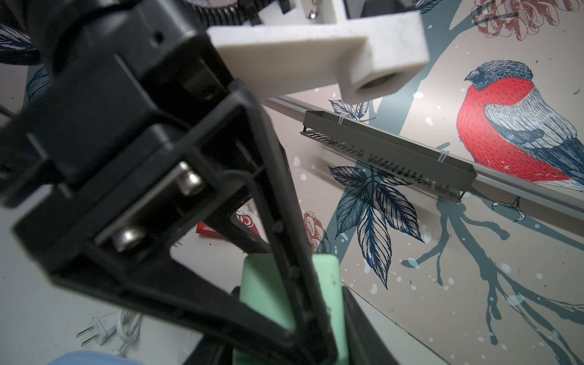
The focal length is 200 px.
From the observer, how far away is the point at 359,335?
2.59 inches

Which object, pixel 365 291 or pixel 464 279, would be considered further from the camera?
pixel 365 291

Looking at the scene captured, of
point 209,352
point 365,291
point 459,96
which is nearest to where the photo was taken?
point 209,352

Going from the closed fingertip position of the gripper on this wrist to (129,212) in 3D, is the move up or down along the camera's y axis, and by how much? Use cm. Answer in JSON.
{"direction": "up", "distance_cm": 4.3}

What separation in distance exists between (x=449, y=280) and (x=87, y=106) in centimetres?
70.7

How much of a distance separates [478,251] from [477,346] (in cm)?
21.3

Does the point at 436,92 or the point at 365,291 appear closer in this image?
the point at 436,92

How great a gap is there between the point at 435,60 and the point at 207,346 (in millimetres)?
743

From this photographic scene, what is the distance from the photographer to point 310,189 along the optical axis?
28.76 inches

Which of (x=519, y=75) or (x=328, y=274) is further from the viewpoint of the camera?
(x=519, y=75)

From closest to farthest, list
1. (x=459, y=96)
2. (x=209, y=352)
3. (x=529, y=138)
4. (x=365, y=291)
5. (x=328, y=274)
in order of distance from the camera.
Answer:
(x=209, y=352)
(x=328, y=274)
(x=529, y=138)
(x=459, y=96)
(x=365, y=291)

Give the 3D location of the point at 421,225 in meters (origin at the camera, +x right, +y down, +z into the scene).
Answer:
(0.357, 0.120, 0.562)

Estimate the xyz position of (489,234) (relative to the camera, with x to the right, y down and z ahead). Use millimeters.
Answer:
(476, 123, 490)

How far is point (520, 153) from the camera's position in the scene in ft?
1.537

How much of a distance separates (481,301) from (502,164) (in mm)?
312

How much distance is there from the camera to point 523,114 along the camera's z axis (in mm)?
470

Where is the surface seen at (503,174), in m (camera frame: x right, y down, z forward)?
(0.462, -0.010, 0.445)

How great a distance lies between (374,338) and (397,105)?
660 millimetres

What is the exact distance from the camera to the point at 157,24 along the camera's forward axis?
0.155 ft

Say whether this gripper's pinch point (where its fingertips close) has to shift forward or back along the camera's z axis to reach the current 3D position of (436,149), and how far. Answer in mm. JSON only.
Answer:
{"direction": "forward", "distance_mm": 411}

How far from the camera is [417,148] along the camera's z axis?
20.50 inches

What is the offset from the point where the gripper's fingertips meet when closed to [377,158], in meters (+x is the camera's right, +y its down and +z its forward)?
(0.198, -0.094, 0.378)

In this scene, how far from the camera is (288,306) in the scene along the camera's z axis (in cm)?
7.7

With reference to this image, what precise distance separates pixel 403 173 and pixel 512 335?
429 mm

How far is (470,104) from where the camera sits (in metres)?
0.519

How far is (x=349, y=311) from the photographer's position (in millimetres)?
77

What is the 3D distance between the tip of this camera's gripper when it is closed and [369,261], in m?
0.607
